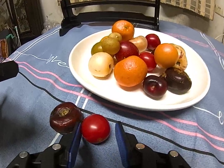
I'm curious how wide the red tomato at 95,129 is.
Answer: Roughly 2.9cm.
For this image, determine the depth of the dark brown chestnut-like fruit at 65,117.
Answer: Roughly 12.2cm.
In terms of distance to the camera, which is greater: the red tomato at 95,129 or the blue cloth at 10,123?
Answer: The blue cloth.
